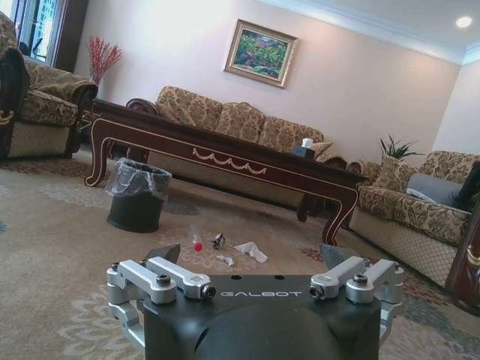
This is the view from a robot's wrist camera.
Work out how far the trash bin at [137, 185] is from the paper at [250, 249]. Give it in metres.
0.569
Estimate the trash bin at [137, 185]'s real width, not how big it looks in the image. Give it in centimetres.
24.1
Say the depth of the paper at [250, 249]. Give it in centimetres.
133.4
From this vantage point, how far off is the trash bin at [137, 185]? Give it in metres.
1.185
